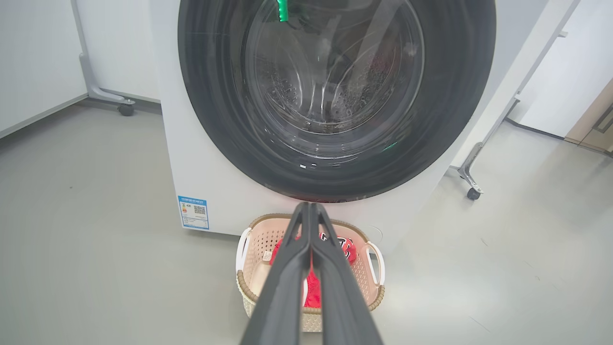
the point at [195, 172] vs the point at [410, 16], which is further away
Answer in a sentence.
Between the point at [195, 172] and the point at [410, 16], the more distant from the lens is the point at [195, 172].
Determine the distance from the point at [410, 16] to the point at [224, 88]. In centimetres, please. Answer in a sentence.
The Euclidean distance from the point at [410, 16] to the point at [224, 88] measures 29.9 cm.
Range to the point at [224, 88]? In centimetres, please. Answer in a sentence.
The estimated depth of the point at [224, 88] from the camera is 37.2 cm.
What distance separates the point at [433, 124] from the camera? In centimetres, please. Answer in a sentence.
The distance from the camera to the point at [433, 124] is 38.8 cm.
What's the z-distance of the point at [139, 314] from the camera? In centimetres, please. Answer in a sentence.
The camera is separated from the point at [139, 314] by 43.1 cm.
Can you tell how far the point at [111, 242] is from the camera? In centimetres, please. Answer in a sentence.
In this image, the depth of the point at [111, 242] is roughly 53.1 cm.
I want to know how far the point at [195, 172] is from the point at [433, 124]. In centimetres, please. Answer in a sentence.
The real-world distance between the point at [195, 172] and the point at [433, 124] is approximately 45.9 cm.
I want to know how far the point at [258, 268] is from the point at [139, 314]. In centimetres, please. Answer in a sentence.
The distance from the point at [258, 268] to the point at [139, 314] is 23.9 cm.
